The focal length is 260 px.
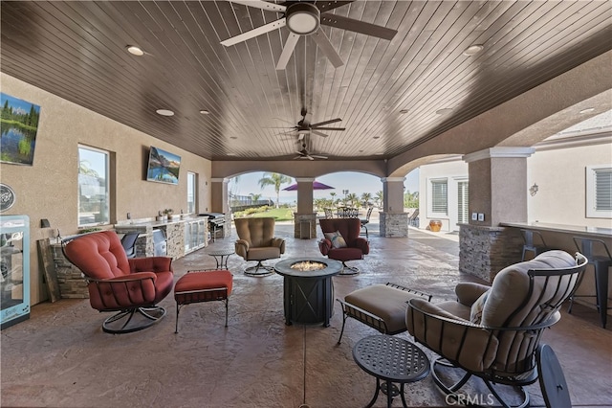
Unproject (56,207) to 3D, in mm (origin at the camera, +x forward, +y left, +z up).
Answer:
(3809, 3628, -49)

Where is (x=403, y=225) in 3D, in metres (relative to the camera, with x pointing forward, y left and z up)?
(9.66, -3.59, -0.80)

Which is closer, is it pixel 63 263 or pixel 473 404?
pixel 473 404

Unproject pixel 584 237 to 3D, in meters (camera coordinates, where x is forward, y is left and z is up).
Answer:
(3.30, -3.52, -0.42)

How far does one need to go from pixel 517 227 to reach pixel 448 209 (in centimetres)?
714

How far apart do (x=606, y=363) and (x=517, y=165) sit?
10.3 ft

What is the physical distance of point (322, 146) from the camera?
7.44m

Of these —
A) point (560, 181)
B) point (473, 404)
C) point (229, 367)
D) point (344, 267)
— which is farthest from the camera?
point (560, 181)

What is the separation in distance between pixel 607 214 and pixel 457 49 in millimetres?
6791

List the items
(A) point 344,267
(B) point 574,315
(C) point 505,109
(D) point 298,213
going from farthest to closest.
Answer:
(D) point 298,213, (A) point 344,267, (C) point 505,109, (B) point 574,315

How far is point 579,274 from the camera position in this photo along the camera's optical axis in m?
1.53

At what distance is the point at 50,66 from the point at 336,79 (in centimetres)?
332

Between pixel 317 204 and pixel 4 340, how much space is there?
18392 millimetres

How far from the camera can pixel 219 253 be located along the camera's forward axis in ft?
15.4

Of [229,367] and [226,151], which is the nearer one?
[229,367]

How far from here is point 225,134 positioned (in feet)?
19.9

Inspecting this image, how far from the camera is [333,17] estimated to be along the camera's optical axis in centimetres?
179

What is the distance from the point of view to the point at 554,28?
7.56 feet

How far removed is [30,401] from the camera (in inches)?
73.1

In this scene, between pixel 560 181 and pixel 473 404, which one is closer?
pixel 473 404

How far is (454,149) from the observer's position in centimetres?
550

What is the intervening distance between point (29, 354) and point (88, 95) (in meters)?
3.34

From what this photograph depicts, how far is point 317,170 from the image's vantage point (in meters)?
9.86
